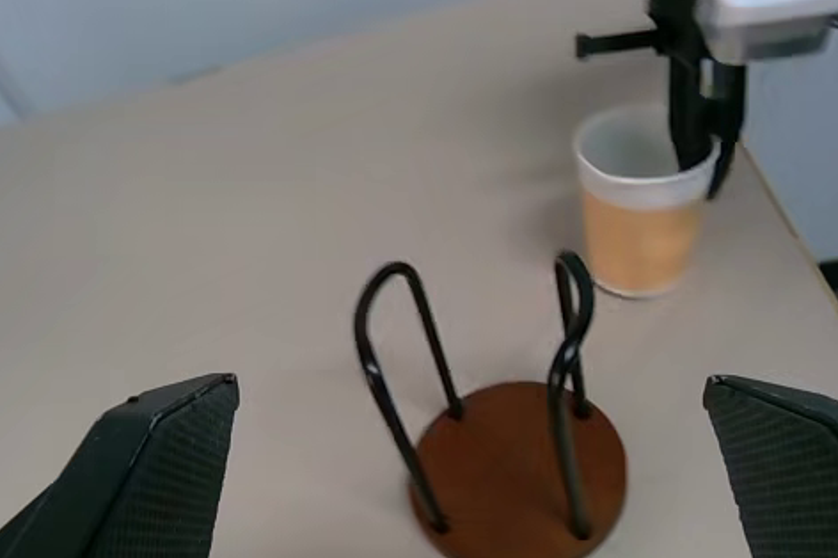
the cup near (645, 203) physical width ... 5.9 cm
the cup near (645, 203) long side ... 10.0 cm
